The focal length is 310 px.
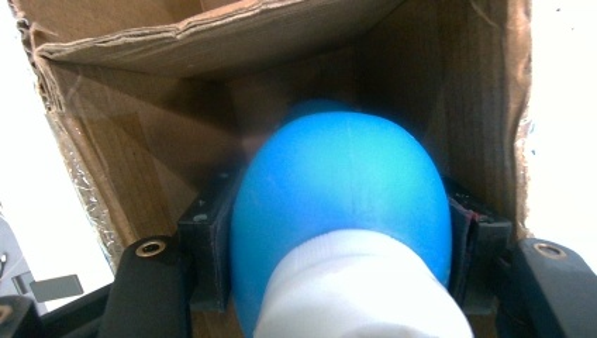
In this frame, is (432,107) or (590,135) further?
(590,135)

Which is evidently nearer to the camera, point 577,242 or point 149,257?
point 149,257

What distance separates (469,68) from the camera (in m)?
0.078

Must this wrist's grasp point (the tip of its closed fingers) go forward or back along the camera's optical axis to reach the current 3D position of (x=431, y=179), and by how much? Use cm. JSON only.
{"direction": "back", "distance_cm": 4.0}

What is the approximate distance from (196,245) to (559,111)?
0.276m

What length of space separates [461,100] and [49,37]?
10.2 cm

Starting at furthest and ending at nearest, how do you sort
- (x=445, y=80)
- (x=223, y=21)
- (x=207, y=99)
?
(x=207, y=99) → (x=445, y=80) → (x=223, y=21)

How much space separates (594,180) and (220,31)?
304 millimetres

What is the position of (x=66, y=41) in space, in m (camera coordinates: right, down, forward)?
(-0.055, -0.030, 0.071)

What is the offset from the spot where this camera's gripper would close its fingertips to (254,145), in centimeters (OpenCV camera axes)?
(-4.3, -2.6, 11.9)

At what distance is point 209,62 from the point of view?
0.362ft

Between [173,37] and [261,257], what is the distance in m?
0.051

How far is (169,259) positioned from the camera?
0.207ft

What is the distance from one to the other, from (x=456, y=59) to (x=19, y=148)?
0.325 meters

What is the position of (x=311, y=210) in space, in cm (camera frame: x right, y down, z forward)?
(0.3, 0.9, 6.7)

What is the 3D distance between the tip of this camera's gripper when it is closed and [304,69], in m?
0.133

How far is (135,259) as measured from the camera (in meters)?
0.062

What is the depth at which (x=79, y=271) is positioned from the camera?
28.0 cm

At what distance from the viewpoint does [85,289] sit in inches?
11.20

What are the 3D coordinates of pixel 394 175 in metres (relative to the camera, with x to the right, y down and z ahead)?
(0.022, 0.001, 0.069)

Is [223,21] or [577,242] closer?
[223,21]

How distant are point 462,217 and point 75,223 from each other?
0.308 metres

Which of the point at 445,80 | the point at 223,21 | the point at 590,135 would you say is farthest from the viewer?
the point at 590,135

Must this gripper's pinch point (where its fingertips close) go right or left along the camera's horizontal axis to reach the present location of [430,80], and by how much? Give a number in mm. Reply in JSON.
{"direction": "right", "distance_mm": 34}

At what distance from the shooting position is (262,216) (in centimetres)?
7.1

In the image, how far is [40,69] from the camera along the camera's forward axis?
0.204ft

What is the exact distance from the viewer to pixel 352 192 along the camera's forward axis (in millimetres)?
67
